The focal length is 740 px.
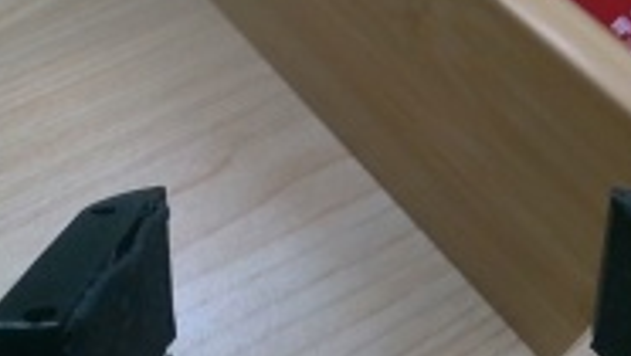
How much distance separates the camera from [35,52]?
215 millimetres

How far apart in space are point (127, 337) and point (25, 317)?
0.015 meters

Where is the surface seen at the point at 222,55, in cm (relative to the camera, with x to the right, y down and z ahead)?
(-2.8, -3.7, 22.4)

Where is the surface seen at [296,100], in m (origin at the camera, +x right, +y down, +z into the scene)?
(-0.005, -0.023, 0.217)

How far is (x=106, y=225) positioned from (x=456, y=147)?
98 millimetres

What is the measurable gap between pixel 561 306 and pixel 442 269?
0.035m

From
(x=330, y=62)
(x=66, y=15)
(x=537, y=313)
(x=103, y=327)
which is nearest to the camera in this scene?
(x=103, y=327)

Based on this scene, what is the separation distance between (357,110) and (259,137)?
0.031 metres

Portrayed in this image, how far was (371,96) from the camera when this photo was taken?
186 mm

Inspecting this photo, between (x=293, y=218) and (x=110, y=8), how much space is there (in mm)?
94

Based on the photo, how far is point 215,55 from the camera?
0.224m

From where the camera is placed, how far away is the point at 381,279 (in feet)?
0.604

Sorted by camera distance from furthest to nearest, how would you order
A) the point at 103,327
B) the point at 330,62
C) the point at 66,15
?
the point at 66,15
the point at 330,62
the point at 103,327

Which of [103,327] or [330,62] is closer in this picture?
[103,327]

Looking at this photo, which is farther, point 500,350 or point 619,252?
point 500,350

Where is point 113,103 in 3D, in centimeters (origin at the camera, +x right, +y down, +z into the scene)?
(-5.7, -2.1, 20.8)

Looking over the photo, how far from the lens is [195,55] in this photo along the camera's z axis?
22.3 centimetres

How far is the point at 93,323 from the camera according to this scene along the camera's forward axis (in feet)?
0.234

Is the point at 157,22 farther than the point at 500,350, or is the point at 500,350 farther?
the point at 157,22

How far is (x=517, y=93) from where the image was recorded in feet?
0.470

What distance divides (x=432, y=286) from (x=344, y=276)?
2.2 cm

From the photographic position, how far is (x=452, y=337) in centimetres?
17.7

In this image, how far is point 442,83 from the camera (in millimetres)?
161
